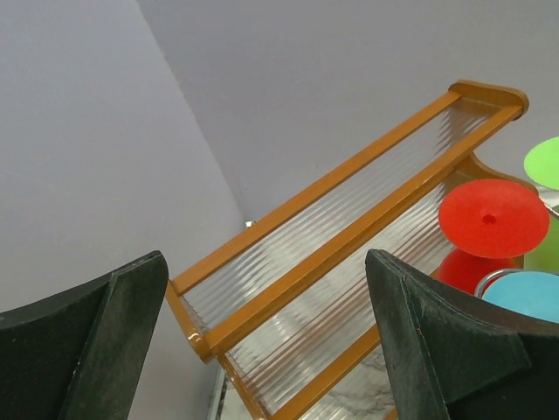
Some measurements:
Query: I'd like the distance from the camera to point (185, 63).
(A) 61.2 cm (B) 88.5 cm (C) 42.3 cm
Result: A
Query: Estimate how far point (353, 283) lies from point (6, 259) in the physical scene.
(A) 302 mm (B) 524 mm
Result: B
